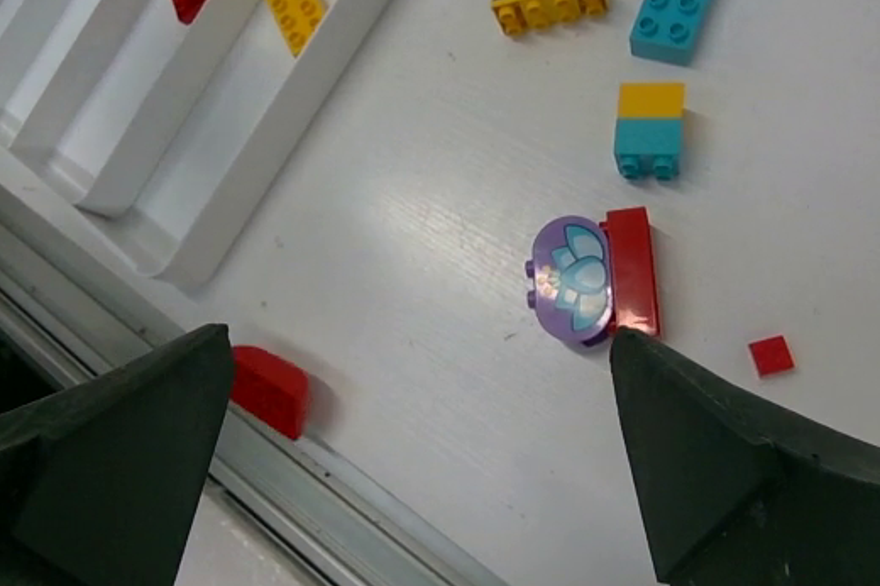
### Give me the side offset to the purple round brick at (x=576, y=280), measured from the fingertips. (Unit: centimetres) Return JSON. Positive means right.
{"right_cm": 6.9}

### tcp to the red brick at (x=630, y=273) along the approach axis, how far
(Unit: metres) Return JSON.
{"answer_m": 0.118}

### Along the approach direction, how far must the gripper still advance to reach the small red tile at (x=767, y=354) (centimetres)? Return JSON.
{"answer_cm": 8.5}

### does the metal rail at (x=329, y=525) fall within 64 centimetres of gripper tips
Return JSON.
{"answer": true}

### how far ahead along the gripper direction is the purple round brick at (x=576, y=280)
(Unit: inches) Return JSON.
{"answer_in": 4.7}

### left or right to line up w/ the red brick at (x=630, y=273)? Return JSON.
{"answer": "right"}

